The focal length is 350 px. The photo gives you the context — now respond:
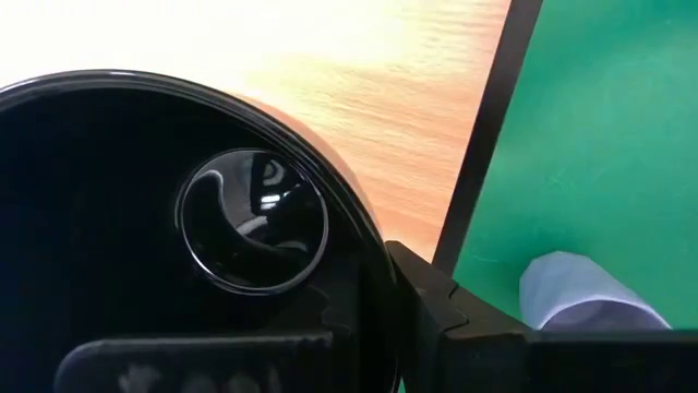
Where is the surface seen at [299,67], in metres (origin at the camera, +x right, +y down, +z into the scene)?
(-0.028, -0.074, 0.200)

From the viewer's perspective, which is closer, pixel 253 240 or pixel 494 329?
pixel 494 329

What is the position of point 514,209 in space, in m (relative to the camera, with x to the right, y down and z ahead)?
(0.154, 0.010, 0.326)

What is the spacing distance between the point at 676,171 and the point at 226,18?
355mm

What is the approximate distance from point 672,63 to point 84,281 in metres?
0.39

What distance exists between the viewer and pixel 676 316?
0.31m

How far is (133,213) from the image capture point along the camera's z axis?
13.5cm

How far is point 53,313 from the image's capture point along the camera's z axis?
121 millimetres

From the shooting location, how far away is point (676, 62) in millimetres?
264

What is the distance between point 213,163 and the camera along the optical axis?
14.1 cm

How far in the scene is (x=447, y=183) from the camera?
19.0 cm

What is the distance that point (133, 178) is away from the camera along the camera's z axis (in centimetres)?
12.9

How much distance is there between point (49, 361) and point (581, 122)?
1.189 ft

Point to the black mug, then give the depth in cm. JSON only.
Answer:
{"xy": [164, 251], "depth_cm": 14.5}

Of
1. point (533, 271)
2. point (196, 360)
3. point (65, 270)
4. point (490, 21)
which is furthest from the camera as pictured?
point (533, 271)

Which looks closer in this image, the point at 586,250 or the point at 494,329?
the point at 494,329

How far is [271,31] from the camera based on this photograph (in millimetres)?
200

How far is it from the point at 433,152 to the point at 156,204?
0.439 feet
